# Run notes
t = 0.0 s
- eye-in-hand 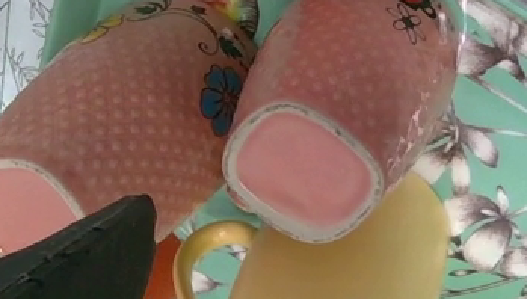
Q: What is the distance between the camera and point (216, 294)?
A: About 35.6 cm.
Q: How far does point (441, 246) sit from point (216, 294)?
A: About 14.1 cm.
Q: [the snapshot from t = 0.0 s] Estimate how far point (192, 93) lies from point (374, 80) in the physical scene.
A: About 7.5 cm.
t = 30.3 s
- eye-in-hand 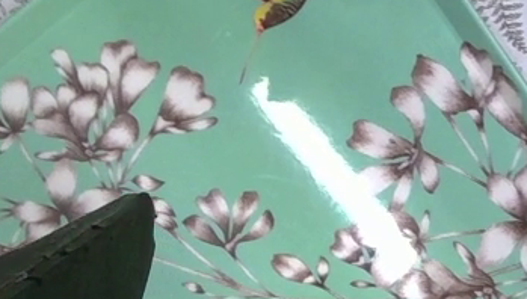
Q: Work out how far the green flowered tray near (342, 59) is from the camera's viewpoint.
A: About 30.8 cm.
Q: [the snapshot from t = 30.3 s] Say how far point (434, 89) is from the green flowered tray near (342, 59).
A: About 4.7 cm.
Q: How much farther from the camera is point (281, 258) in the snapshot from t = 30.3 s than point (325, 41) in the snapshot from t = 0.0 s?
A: 15.2 cm.
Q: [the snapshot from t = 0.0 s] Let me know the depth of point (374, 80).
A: About 17.9 cm.
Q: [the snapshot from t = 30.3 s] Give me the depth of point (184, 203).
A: About 33.7 cm.
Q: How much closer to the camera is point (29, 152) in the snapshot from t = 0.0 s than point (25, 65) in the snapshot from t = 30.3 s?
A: 13.5 cm.
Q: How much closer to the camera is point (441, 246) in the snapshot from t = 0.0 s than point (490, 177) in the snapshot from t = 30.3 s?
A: 5.2 cm.
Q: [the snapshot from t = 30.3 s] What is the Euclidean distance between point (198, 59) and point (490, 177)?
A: About 15.4 cm.
